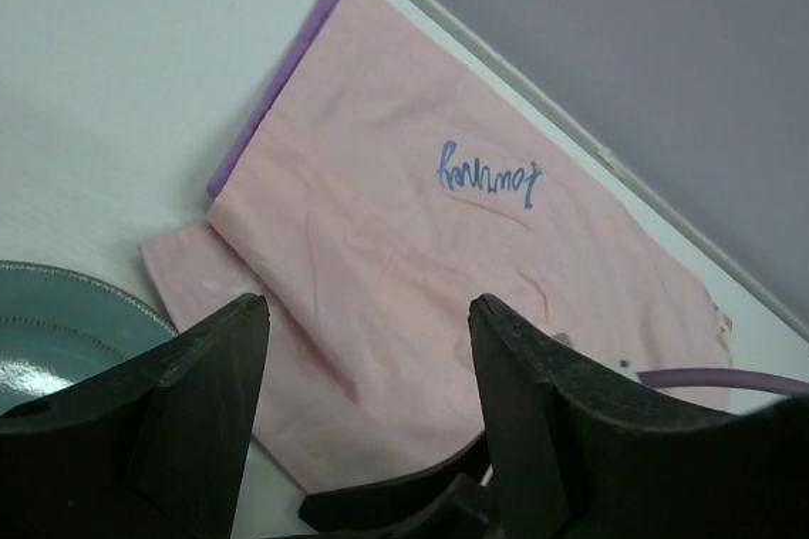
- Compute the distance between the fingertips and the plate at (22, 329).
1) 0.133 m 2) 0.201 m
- 2
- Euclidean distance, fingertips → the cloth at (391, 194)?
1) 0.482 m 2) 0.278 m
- 2
